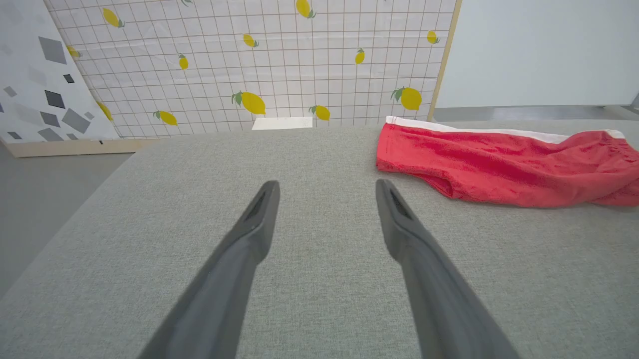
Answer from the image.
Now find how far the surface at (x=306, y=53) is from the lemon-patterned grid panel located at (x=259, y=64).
165 millimetres

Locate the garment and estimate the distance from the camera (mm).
(x=499, y=164), 281 millimetres

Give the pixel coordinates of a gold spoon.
I can't spot any gold spoon.

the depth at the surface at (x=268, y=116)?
944 millimetres

